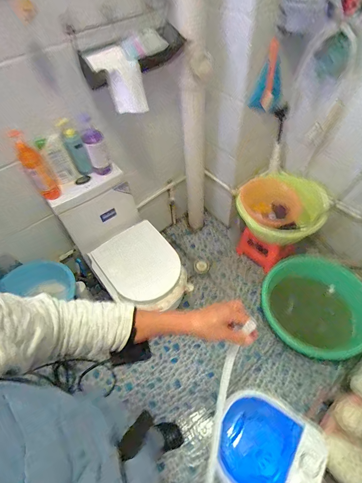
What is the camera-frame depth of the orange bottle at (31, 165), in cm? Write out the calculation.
Opposite edges: (11, 130), (56, 199)
Actual span parallel to the image plane: about 32.0 cm
Span in the image = sqrt((56 - 11)^2 + (199 - 130)^2) = 82 px
Focal length: about 260 px
Distance = focal length * actual span / span in the image = 260 * 32.0 / 82 = 101.5 cm
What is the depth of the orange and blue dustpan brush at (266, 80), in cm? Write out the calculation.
Opposite edges: (277, 39), (251, 108)
Actual span parallel to the image plane: about 35.3 cm
Span in the image = sqrt((277 - 251)^2 + (108 - 39)^2) = 74 px
Distance = focal length * actual span / span in the image = 260 * 35.3 / 74 = 124.0 cm
